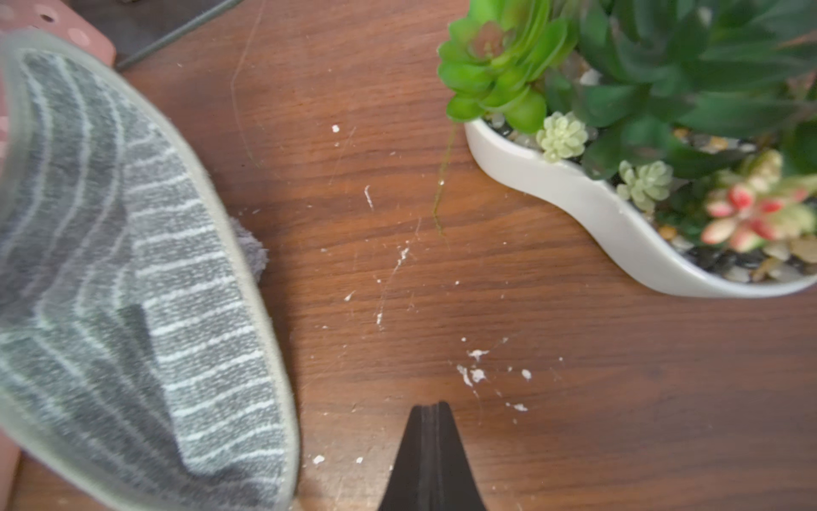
Input: What left-right and up-down translation of the end effector aligns it with the small potted succulent, leaving depth alone in centimeters? Just the number. Use signs: + is right and down.
Output: 7.0, -8.6
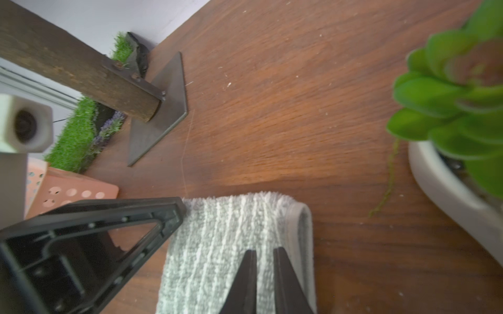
Input: What left-right and up-down translation of the end effector aligns it with the potted succulent, leaving depth alone in centimeters? Just the number. Use signs: + is right and down.
Output: 6.0, -8.0
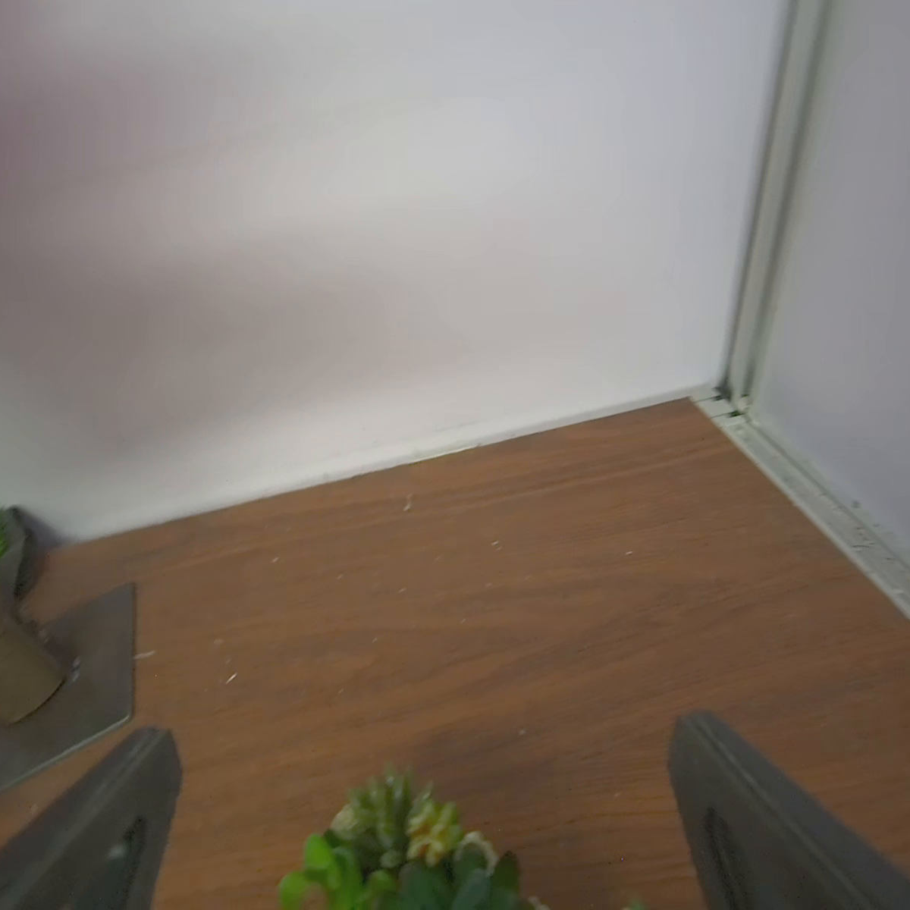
Input: What left-right and up-down translation of the end effector aligns it with the small potted succulent, leaving depth alone in centimeters? Just the number. Count right and down as positive.
Output: -0.3, 16.1
